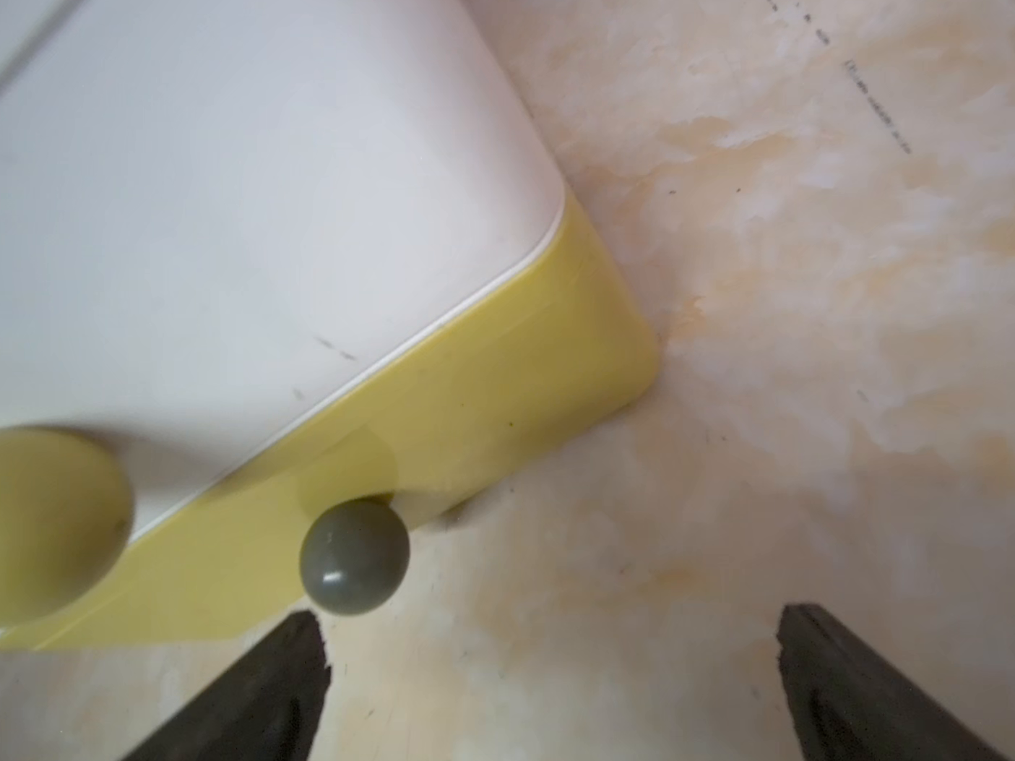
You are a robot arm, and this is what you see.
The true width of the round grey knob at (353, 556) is 2.8 centimetres.
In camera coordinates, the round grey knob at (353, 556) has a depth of 12.7 centimetres.
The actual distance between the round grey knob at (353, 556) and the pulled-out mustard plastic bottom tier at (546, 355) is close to 7.2 centimetres.
